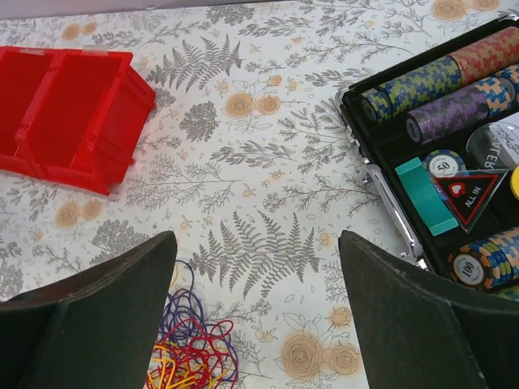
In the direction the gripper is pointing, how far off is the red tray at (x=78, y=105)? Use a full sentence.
The fingertips would draw even with the red tray at (x=78, y=105) after a forward move of 32.4 cm.
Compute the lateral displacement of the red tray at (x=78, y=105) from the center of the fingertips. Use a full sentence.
In the left-right direction, the red tray at (x=78, y=105) is displaced from the claw by 27.0 cm to the left.
